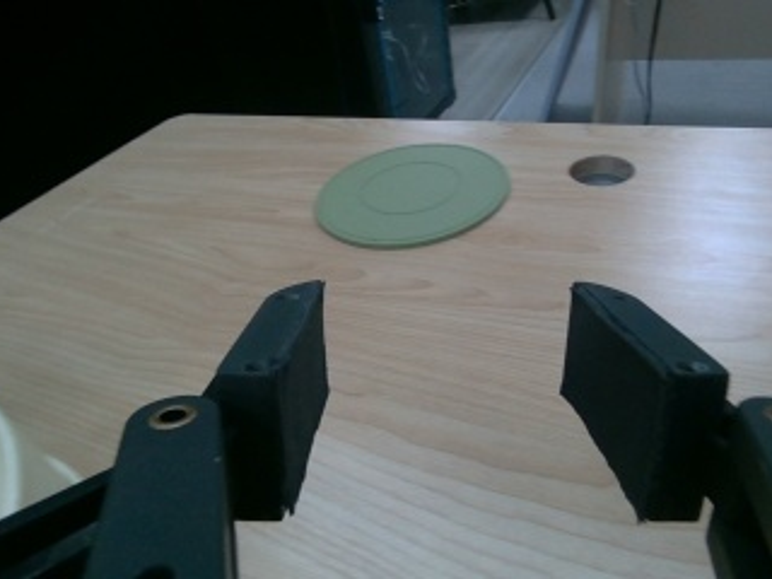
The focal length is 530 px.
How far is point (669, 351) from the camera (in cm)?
7.4
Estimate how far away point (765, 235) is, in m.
0.323
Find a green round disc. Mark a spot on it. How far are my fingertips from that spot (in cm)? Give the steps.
Where the fingertips would meet: at (445, 319), depth ~ 11.2 cm
Green round disc: at (413, 194), depth ~ 42.3 cm
Ahead = object depth - fingertip depth = 42.3 - 11.2 = 31.1 cm
Right of the fingertips ~ -0.1 cm
Down from the fingertips ~ -8.3 cm
Straight-line distance = sqrt(ahead**2 + right**2 + down**2) = sqrt(31.1**2 + (-0.1)**2 + (-8.3)**2) = 32.2 cm
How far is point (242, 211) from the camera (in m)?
0.458
